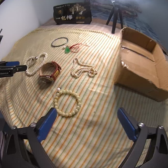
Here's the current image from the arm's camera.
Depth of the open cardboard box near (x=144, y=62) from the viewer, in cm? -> 21.1 cm.
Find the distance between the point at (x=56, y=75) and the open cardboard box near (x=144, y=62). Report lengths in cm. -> 28.5 cm.
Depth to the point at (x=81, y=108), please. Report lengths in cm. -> 16.0 cm.
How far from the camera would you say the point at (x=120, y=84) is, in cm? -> 16.5 cm.
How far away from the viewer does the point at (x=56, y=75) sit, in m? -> 0.189 m.
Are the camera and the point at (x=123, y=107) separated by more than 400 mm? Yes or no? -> No.
